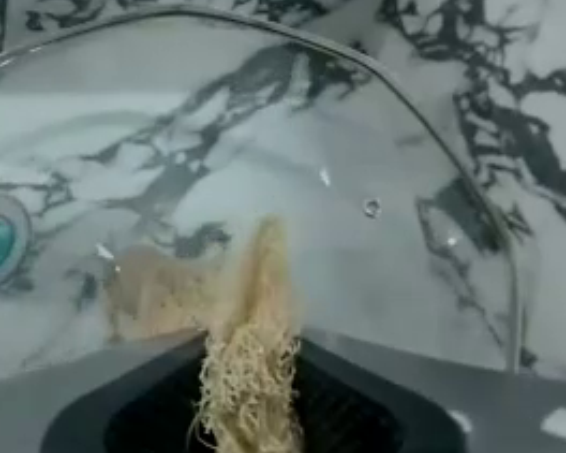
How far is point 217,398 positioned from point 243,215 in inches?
4.60

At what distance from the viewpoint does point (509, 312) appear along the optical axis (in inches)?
5.69

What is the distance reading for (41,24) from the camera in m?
0.203

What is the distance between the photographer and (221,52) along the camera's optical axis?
231 mm

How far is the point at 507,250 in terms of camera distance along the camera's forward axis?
0.478 ft

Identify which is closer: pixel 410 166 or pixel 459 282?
pixel 459 282

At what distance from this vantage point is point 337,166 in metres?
0.216

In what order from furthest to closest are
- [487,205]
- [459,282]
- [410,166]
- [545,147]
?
1. [410,166]
2. [459,282]
3. [487,205]
4. [545,147]

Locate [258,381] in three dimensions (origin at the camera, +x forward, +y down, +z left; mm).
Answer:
(90, 44, 6)

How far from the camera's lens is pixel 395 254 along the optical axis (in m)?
0.200

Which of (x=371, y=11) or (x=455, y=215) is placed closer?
(x=455, y=215)

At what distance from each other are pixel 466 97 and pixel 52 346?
26.2cm

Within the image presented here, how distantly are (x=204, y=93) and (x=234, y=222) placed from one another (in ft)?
0.332

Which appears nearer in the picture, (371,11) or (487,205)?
(487,205)

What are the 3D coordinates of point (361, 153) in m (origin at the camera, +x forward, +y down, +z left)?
(0.223, -0.051, -0.056)

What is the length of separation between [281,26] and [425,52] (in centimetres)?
12.7

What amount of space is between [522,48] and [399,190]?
4.56 inches

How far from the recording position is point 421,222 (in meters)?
0.210

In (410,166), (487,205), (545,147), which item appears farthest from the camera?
(410,166)

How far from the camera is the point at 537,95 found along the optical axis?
0.120 meters

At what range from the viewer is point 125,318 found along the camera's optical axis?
15.7 centimetres

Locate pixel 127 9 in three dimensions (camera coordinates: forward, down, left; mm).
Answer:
(209, -176, 127)
